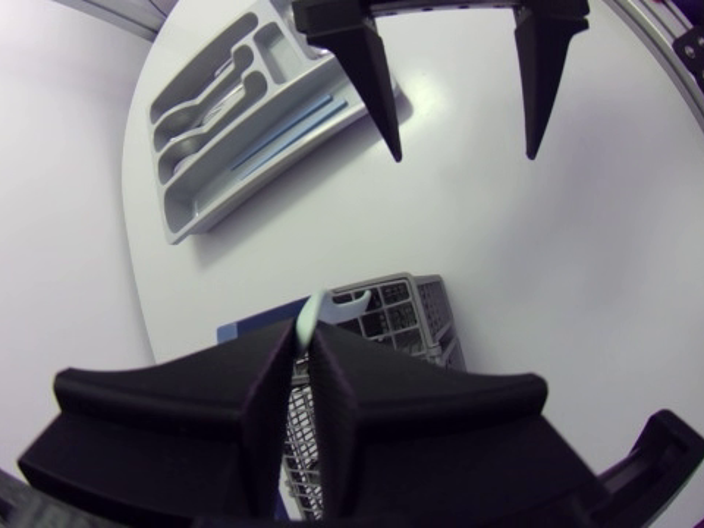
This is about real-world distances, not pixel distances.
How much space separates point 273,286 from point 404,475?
377 mm

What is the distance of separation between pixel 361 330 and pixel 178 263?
0.393 m

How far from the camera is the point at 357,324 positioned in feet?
0.726

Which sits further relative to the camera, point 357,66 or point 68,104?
point 68,104

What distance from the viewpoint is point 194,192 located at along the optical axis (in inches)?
17.74

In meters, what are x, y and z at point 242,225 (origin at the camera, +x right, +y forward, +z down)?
(-0.145, 0.424, -0.051)

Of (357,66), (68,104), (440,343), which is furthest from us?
(68,104)

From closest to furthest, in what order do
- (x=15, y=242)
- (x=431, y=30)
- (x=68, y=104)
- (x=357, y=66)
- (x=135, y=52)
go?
(x=357, y=66) → (x=431, y=30) → (x=15, y=242) → (x=68, y=104) → (x=135, y=52)

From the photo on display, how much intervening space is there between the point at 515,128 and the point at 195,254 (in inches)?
18.00

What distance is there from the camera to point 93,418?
0.036 m

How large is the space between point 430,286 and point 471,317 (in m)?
0.074

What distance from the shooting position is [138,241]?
0.545m

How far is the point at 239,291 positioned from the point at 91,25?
112.2 cm

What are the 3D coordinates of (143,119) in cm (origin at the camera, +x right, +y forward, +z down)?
(-44.5, 56.5, -31.2)

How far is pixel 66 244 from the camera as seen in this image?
1.467ft

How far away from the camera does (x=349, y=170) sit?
35.8 cm

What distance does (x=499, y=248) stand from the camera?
0.292 metres

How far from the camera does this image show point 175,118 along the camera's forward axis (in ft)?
1.458

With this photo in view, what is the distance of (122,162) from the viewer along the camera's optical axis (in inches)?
23.41

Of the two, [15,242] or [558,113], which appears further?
[15,242]

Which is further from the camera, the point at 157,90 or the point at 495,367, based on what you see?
the point at 157,90

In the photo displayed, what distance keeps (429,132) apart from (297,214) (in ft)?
0.587

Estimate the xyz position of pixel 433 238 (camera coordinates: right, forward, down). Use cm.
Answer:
(8.0, 31.9, -2.4)
